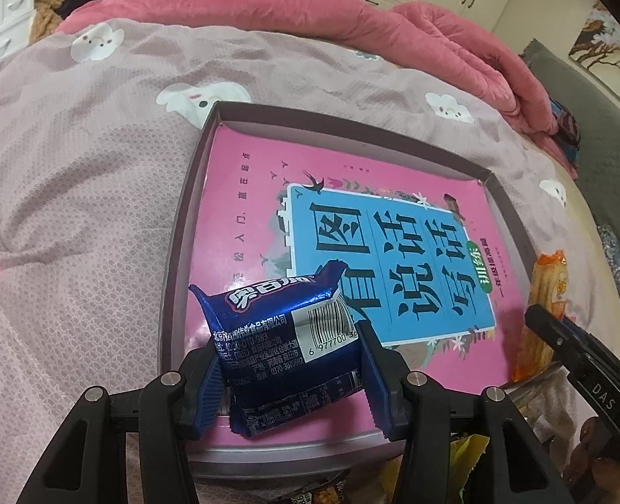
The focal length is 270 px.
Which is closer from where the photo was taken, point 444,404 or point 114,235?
point 444,404

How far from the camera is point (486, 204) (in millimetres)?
256

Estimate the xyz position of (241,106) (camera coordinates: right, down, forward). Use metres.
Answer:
(-0.051, -0.112, 0.185)

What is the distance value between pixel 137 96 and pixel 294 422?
0.946 ft

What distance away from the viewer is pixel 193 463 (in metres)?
0.07

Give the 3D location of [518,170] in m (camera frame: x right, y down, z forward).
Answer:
(0.327, -0.127, 0.325)

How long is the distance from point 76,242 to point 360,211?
0.20 m

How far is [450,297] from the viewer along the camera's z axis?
0.591 feet

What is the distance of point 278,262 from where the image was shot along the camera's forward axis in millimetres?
156

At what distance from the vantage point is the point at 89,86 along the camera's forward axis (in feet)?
0.57

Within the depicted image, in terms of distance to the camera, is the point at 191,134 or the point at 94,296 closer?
the point at 94,296

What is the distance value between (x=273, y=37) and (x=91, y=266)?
1.235ft

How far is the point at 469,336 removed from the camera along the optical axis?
168 mm

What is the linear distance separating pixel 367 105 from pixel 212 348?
299 mm

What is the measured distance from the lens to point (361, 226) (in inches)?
7.45

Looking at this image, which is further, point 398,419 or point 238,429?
point 238,429

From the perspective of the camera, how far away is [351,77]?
0.30 m

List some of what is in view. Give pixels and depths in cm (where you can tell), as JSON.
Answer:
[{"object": "shallow box", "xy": [183, 235], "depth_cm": 12.7}, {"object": "blue biscuit pack", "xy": [285, 342], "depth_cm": 9.0}, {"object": "orange pack", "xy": [548, 285]}]
